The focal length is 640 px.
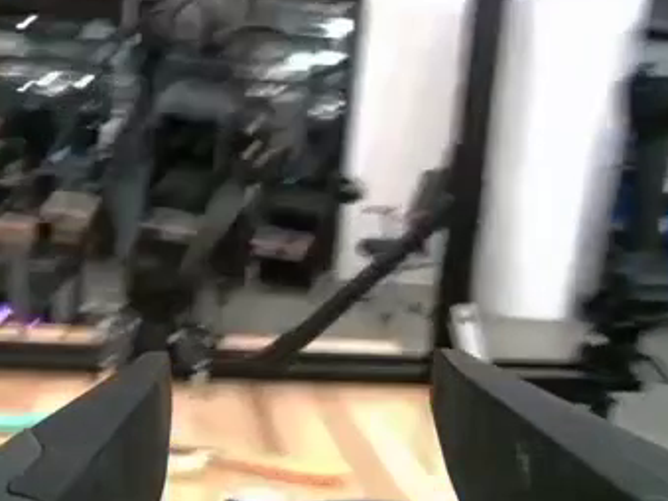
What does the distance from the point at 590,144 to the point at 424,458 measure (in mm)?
3598

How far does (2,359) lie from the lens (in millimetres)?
705

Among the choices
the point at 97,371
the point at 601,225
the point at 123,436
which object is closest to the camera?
the point at 123,436

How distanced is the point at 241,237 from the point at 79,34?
366.4 centimetres

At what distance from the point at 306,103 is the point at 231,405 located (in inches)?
124.78

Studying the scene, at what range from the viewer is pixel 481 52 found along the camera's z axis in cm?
73.8

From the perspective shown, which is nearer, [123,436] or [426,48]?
[123,436]

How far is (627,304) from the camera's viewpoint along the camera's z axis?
82.4 cm

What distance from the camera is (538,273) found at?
3.904m

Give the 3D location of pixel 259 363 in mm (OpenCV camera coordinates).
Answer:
(-94, 140, 779)

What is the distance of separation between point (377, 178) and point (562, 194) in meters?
1.057

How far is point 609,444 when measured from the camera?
0.075 m

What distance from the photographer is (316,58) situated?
3651 millimetres

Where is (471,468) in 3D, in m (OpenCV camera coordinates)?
(0.019, 0.031, 0.094)

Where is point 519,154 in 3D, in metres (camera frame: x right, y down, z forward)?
(1.040, -0.543, 3.831)

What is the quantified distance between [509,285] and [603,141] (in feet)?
3.170

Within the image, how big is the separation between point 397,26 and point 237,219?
11.625 ft

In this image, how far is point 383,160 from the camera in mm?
3821

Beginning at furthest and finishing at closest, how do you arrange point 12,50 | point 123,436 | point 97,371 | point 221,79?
point 12,50
point 97,371
point 221,79
point 123,436

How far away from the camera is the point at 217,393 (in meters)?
0.717

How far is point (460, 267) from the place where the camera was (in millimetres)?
793

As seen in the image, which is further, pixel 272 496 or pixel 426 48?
pixel 426 48

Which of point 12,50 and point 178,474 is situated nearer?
point 178,474
